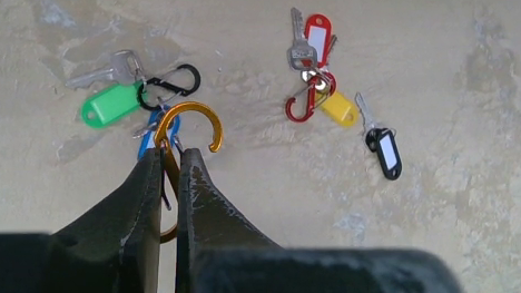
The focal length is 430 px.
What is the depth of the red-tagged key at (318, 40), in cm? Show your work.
True size: about 4.6 cm
Endpoints: (318, 13), (318, 66)
Size in pixels = 66 - 13 = 53 px
Depth = focal length * true size / size in pixels = 430 * 4.6 / 53 = 37.3 cm
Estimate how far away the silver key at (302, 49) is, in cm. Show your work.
True size: about 4.6 cm
Endpoints: (302, 16), (302, 69)
Size in pixels = 69 - 16 = 53 px
Depth = focal length * true size / size in pixels = 430 * 4.6 / 53 = 37.3 cm
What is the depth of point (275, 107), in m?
0.347
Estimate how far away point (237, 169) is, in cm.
32.9
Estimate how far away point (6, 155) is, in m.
0.273
